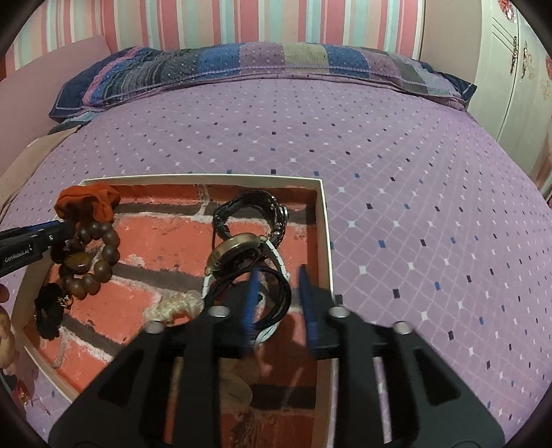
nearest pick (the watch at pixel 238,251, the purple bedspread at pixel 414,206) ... the watch
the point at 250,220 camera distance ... 21 cm
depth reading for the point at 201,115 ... 40 cm
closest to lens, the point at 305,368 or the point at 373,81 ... the point at 305,368
